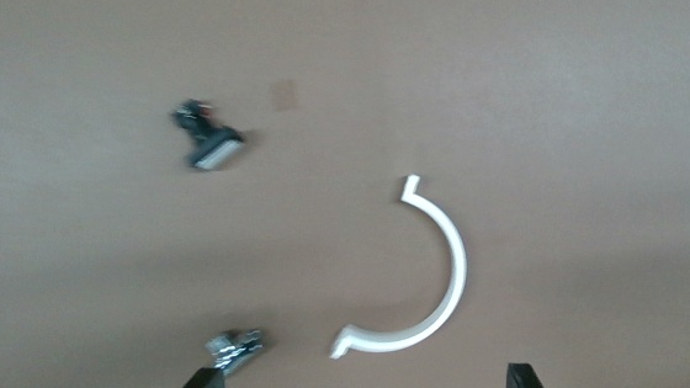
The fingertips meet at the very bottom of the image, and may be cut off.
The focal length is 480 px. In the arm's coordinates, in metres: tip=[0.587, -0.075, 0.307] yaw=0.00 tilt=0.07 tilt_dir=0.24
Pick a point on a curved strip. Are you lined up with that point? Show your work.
Curved strip: pixel (360, 339)
Going straight down, the gripper lands at: (366, 236)
Error right in the image ≈ -0.009 m
Error up in the image ≈ -0.102 m
Image right, in the arm's axes = (cos(yaw), sin(yaw)) = (cos(0.00), sin(0.00)) = (1.000, 0.000)
Image up, in the arm's axes = (-sin(yaw), cos(yaw)) = (0.000, 1.000)
Move = error right · image right + error up · image up = -0.009 · (1.000, 0.000) + (-0.102) · (0.000, 1.000) = (-0.009, -0.102) m
Target = tip + move = (0.587, -0.075) + (-0.009, -0.102) = (0.578, -0.177) m
Length of the move = √((-0.009)² + (-0.102)²) = 0.102 m
Lined up (within 0.02 m)? 0.102 ≥ 0.02, so no
